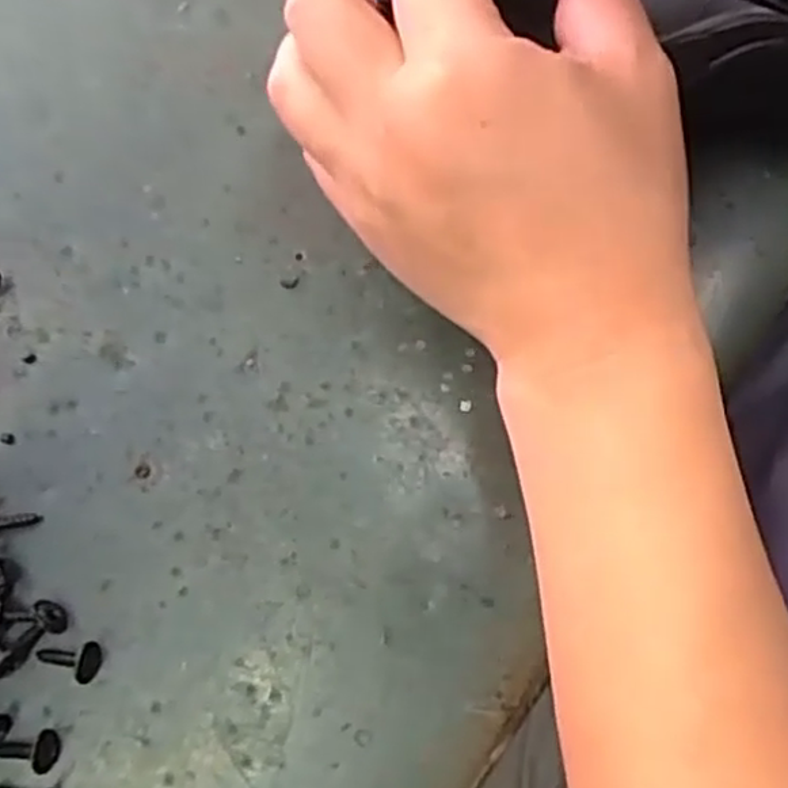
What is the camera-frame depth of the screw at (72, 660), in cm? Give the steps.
Opposite edges: (37, 659), (102, 650)
Physical size across the view: about 2.2 cm
Size in the image = sqrt((102 - 37)^2 + (659 - 650)^2) = 66 px
Focal length: about 890 px
Depth = focal length * physical size / size in the image = 890 * 2.2 / 66 = 29.7 cm
